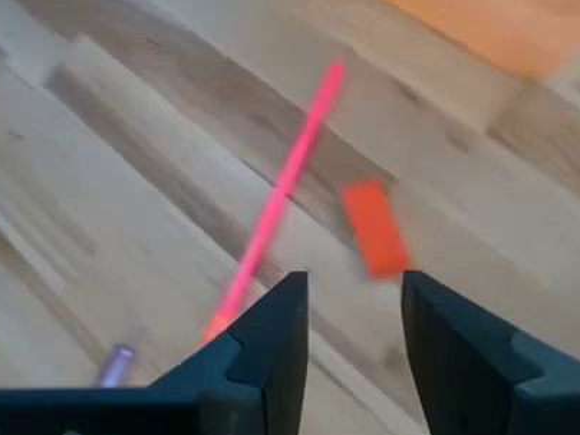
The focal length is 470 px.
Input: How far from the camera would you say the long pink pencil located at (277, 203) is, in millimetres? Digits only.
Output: 255
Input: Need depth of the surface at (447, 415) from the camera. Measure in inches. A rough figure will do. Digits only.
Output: 3
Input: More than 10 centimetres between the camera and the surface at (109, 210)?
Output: yes
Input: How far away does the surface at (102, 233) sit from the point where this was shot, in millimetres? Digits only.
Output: 286
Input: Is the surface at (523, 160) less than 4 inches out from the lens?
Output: no
